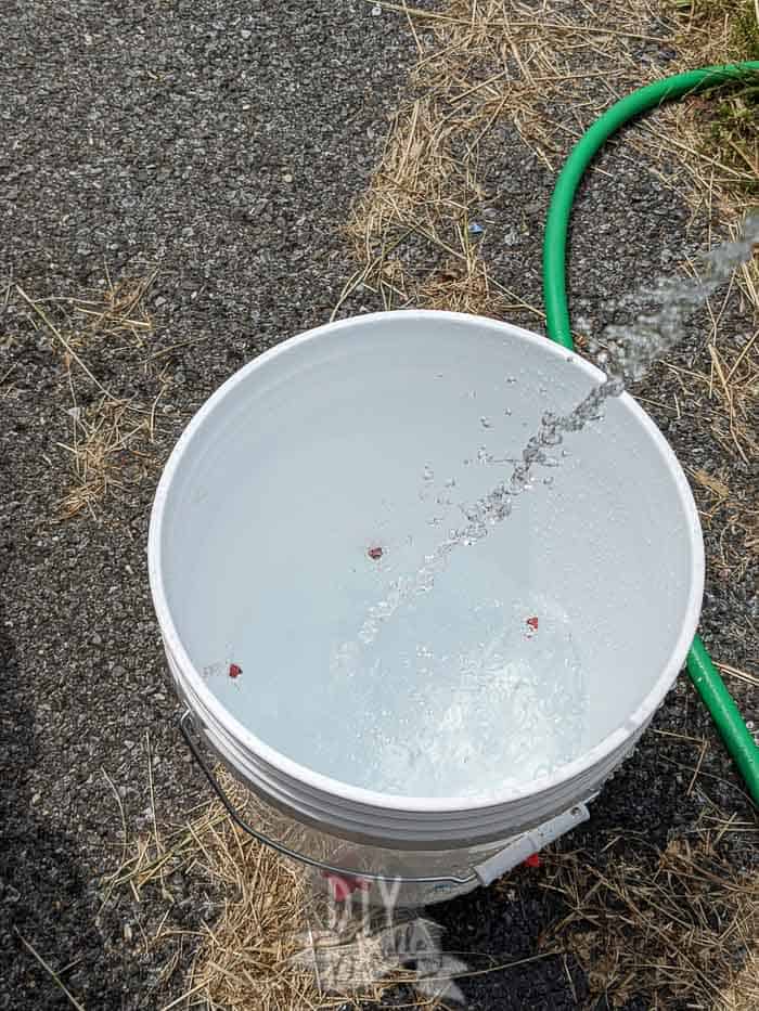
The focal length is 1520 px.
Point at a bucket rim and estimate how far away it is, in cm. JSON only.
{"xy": [399, 799], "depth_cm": 73.4}
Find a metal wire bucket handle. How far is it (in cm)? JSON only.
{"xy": [286, 850], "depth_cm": 88.1}
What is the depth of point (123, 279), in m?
1.294
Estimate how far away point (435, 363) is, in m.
0.923
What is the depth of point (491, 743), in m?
0.999
